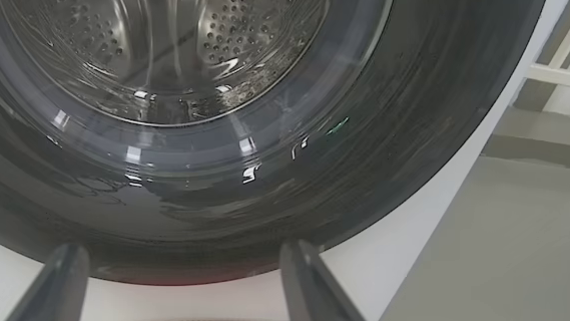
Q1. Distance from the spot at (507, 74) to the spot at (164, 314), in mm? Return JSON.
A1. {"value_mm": 384}

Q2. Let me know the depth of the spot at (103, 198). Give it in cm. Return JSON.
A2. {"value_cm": 38.7}

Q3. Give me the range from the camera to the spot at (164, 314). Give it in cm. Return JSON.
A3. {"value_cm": 51.5}

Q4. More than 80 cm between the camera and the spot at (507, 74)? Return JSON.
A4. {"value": false}

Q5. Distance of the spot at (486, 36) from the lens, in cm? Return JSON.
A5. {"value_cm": 38.1}

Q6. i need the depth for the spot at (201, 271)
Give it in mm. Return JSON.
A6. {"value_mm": 438}

